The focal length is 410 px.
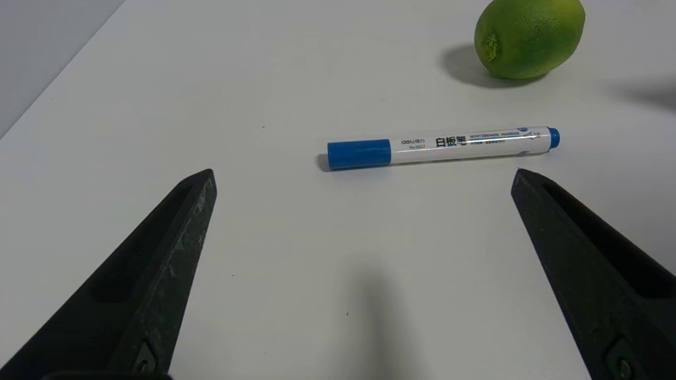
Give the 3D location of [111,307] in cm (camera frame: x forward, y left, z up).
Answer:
(8.6, 4.9, -2.5)

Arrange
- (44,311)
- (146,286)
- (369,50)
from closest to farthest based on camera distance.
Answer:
1. (146,286)
2. (44,311)
3. (369,50)

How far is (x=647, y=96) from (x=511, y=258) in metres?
0.221

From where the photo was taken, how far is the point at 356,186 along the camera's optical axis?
291mm

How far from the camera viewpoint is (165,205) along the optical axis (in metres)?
0.120

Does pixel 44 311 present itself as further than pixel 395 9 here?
No

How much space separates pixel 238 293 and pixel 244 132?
14.8cm

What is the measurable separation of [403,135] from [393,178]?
0.166 ft

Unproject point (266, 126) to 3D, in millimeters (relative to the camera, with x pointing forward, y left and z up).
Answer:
(341, 60, 53)

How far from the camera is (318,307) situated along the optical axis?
231 millimetres

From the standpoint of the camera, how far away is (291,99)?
36.6cm

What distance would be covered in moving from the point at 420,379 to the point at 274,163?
0.591 ft

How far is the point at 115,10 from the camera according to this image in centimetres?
51.6

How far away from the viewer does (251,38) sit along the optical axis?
448 millimetres

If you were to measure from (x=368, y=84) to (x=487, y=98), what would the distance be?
4.14 inches

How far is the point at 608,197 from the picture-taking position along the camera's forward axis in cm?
27.4

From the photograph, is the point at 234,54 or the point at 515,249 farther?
the point at 234,54

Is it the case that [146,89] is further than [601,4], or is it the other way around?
[601,4]

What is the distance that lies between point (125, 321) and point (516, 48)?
0.339 meters

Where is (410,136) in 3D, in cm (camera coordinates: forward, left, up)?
(32.2, -5.7, 4.2)

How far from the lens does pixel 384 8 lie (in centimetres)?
48.6

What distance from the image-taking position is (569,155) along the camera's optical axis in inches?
11.92

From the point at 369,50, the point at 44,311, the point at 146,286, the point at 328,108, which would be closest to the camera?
the point at 146,286
